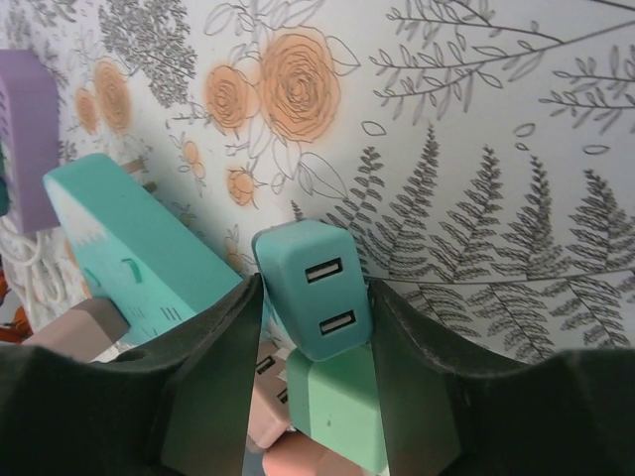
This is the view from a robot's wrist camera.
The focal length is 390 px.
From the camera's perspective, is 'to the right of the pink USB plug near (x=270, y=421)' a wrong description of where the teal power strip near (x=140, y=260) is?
yes
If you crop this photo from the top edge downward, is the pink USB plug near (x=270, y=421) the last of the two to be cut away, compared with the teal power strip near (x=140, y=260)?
yes
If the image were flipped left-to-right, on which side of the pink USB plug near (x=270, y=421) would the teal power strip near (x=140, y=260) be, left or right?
right
